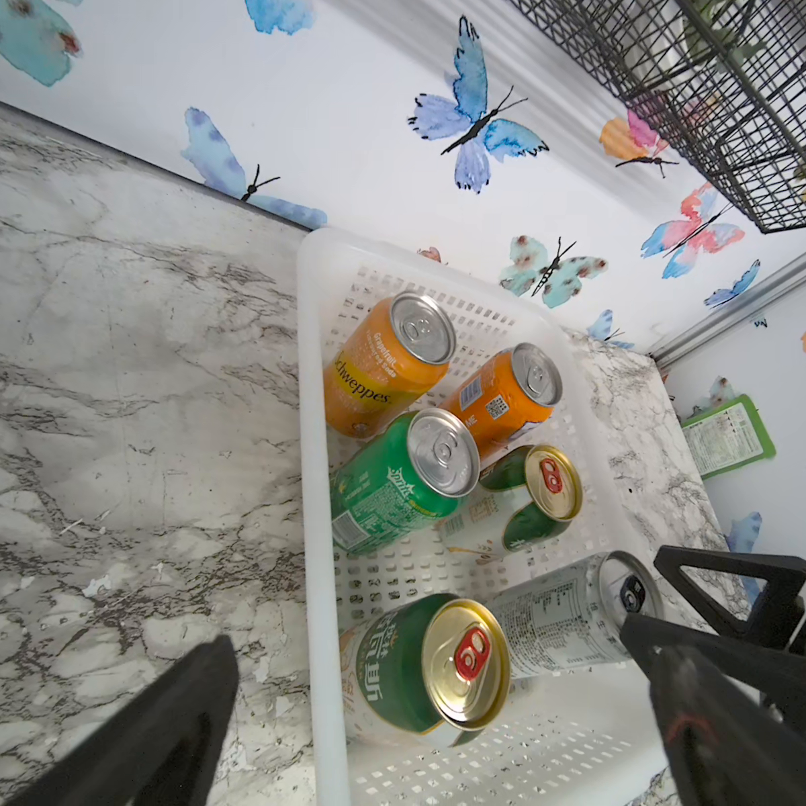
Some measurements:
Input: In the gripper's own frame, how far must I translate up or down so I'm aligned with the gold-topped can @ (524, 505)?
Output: 0.099 metres down.
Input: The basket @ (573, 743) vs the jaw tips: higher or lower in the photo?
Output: Lower.
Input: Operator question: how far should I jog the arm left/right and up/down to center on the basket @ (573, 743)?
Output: 0.086 metres to the right, 0.230 metres down.
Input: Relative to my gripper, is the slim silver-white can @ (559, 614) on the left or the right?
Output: Right.
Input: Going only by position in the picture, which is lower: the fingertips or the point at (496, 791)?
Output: The point at (496, 791).
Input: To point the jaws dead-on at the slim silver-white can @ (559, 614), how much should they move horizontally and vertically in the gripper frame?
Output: 0.068 metres to the right, 0.129 metres down.
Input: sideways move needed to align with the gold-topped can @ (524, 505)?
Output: 0.054 metres to the right.
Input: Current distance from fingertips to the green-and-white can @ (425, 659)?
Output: 0.120 metres.
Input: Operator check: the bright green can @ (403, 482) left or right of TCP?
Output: Left.
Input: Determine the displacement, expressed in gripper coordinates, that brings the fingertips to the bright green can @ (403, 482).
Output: 0.022 metres to the left, 0.059 metres down, 0.146 metres forward.
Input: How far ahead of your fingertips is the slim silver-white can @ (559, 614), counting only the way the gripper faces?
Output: 0.122 metres.
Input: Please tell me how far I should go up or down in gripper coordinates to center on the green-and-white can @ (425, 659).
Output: 0.096 metres down.
